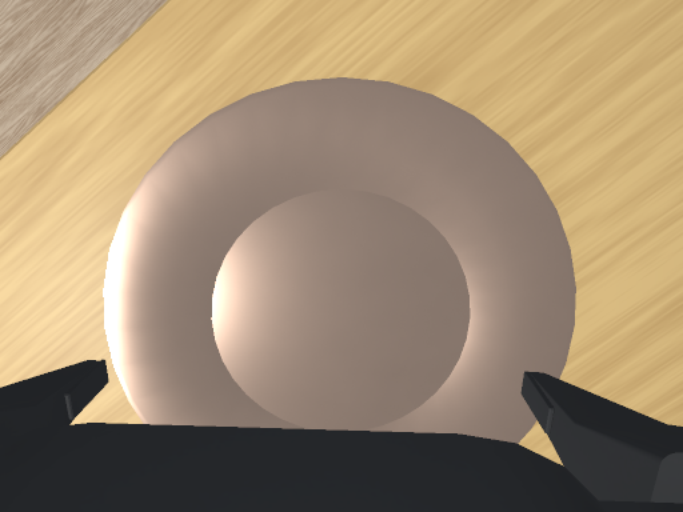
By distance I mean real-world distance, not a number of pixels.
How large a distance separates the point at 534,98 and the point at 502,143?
0.117ft

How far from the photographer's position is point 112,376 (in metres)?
0.271

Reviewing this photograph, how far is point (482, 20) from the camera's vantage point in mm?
227

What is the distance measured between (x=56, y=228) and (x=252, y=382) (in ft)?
0.462

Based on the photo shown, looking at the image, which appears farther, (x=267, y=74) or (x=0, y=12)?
(x=0, y=12)

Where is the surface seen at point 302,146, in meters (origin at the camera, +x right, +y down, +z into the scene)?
(-0.020, -0.057, 0.230)

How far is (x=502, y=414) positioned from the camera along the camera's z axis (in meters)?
0.267

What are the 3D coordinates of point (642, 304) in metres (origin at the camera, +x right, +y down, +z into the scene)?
(0.179, 0.029, 0.266)

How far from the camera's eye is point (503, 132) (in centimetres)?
24.1

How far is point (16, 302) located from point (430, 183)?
246 millimetres

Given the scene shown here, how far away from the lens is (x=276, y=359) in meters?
0.266

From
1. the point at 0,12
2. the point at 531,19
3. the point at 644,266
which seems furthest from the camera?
the point at 0,12

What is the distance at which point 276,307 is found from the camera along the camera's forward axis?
10.16 inches

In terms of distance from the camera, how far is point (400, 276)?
25.5 cm

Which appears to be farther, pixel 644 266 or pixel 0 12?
pixel 0 12

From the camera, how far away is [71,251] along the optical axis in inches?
9.93

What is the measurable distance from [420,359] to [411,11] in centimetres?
19.1

